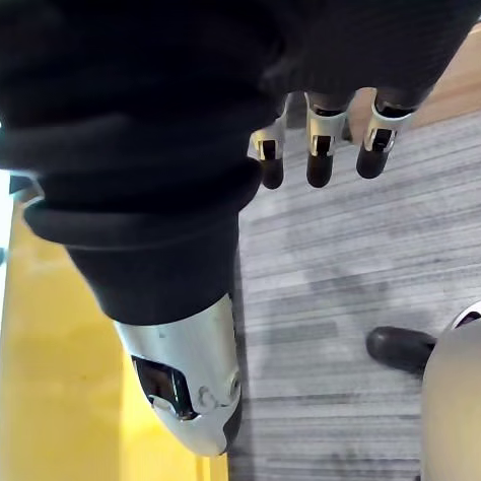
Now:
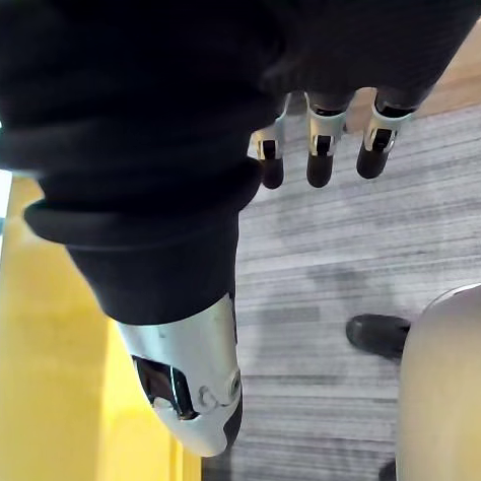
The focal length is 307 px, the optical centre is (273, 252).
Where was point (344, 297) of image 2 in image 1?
[361, 311]
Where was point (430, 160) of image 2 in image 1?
[440, 167]
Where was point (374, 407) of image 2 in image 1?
[402, 424]
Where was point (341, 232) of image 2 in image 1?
[353, 244]
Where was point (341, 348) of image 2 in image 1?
[362, 365]
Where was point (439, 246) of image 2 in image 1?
[457, 253]
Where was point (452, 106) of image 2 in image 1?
[458, 111]
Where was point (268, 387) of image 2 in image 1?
[288, 408]
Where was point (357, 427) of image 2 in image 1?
[385, 447]
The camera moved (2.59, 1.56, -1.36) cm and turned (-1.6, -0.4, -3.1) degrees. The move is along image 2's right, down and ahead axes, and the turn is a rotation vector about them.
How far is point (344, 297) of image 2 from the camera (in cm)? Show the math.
Match in image 1: (361, 311)
Lens distortion: small
Without the rotation = (361, 311) rotated by (1.6, 0.4, 3.1) degrees = (360, 307)
Disparity in x = 360 - 344 = 16 px
Pixels from centre = 360 - 273 = 87 px
Depth = (focal length * move right - pixels from centre * move ahead) / disparity = (307 * 2.59 - 87 * (-1.36)) / 16 = (795.13 - (-118.32)) / 16 = 913.45 / 16 = 57.1 cm
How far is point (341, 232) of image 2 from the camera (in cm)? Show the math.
Match in image 1: (353, 244)
Lens distortion: small
Without the rotation = (353, 244) rotated by (1.6, 0.4, 3.1) degrees = (356, 240)
Disparity in x = 356 - 341 = 15 px
Pixels from centre = 356 - 273 = 83 px
Depth = (focal length * move right - pixels from centre * move ahead) / disparity = (307 * 2.59 - 83 * (-1.36)) / 15 = (795.13 - (-112.88)) / 15 = 908.01 / 15 = 60.5 cm
